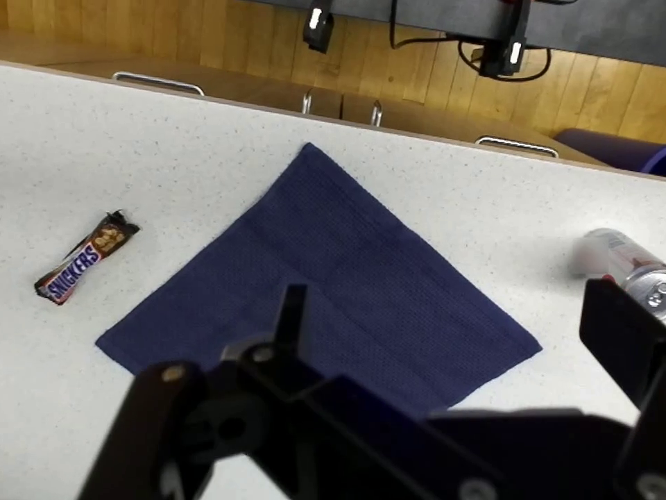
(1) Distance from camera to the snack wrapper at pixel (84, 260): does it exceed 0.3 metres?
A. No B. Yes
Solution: B
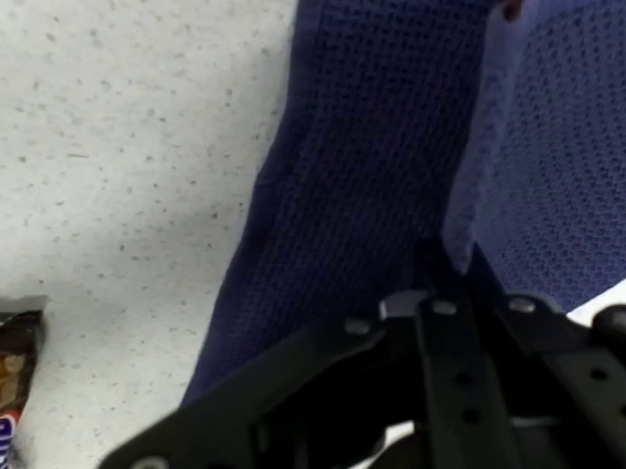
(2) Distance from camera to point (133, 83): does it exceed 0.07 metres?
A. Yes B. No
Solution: A
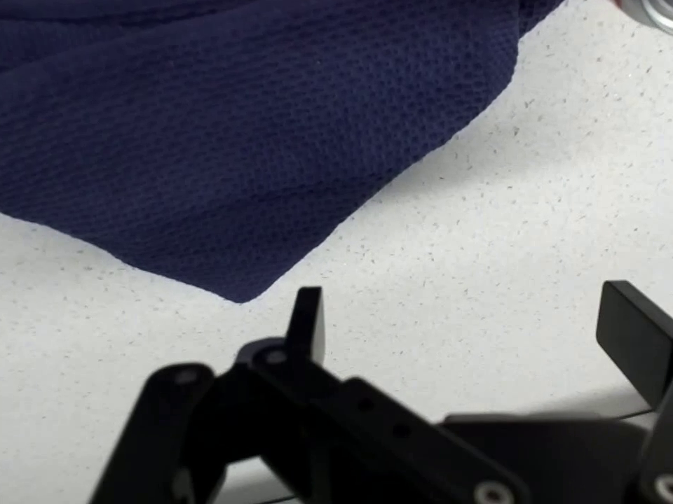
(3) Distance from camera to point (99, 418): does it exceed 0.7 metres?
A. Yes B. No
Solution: B
